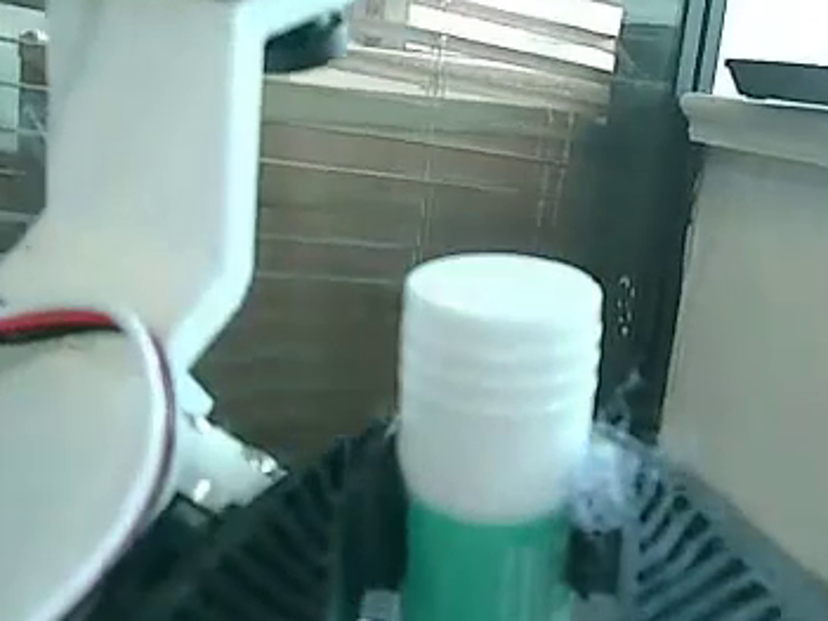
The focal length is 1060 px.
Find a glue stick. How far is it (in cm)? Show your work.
Position in the image: (534, 412)
Opposite edges: (408, 531), (566, 538)
Size in pixels = √((566 - 408)² + (538 - 531)²) = 158 px
Actual size ≈ 1.7 cm
Depth = focal length × actual size / size in pixels = 1060 × 1.7 / 158 = 11.4 cm
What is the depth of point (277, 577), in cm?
9.8
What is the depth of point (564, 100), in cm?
70.4
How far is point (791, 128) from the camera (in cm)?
63.3
